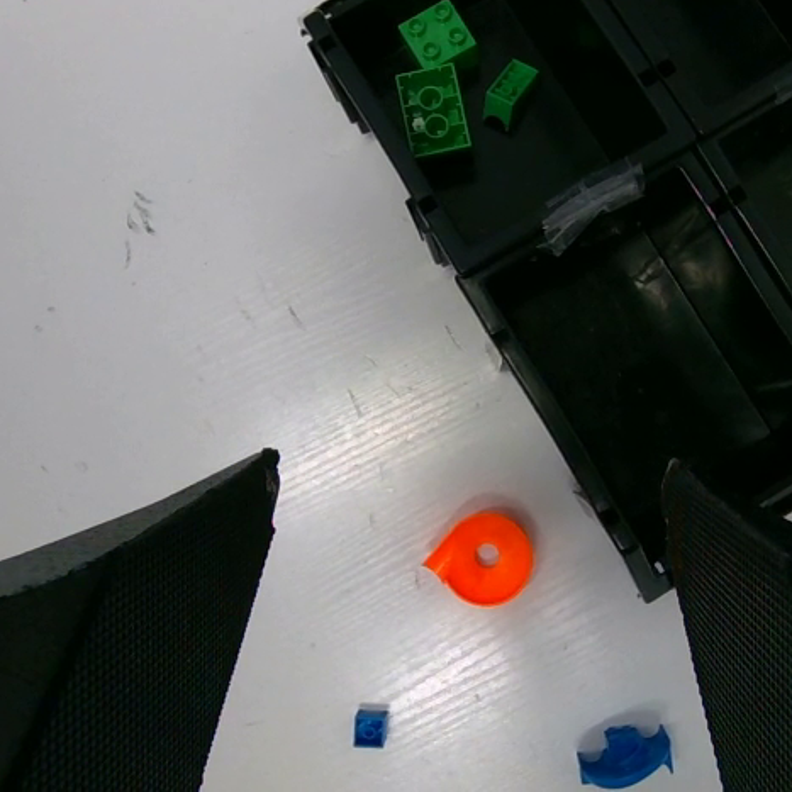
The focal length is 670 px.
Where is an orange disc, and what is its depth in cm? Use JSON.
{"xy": [485, 558], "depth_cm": 35.3}
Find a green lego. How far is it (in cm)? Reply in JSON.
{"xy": [429, 92], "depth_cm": 35.0}
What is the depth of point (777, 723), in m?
0.088
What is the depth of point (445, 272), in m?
0.369
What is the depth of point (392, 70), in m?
0.372
